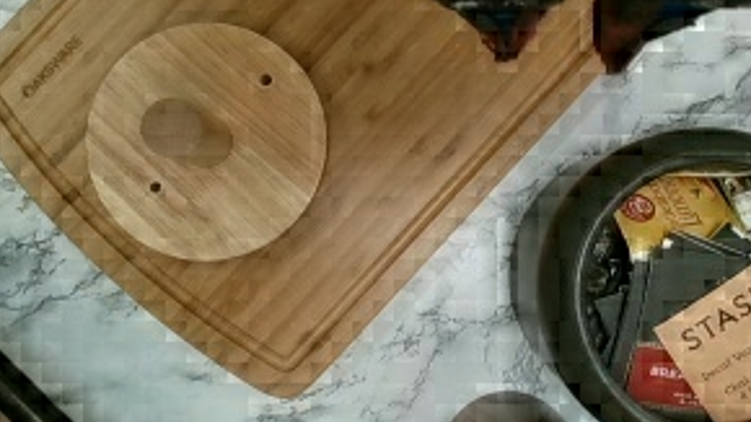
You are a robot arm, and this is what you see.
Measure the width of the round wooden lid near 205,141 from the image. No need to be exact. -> around 14 cm
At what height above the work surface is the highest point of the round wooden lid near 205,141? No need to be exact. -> around 11 cm
